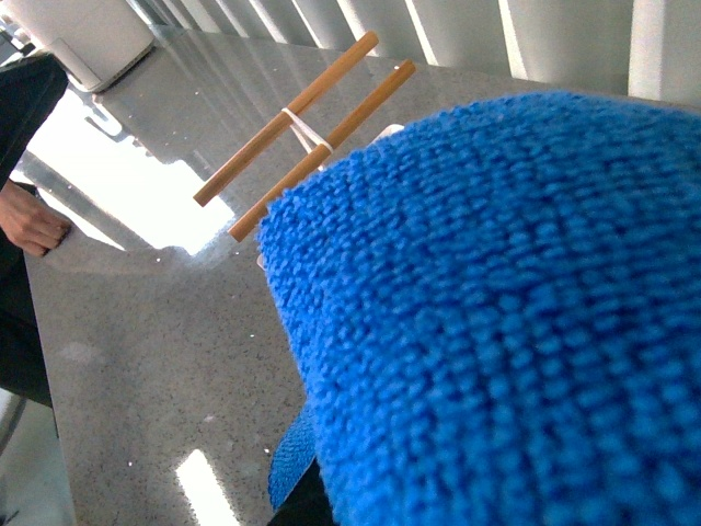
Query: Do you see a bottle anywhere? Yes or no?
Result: No
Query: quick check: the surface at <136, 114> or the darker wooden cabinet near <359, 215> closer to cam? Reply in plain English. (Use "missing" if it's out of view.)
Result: missing
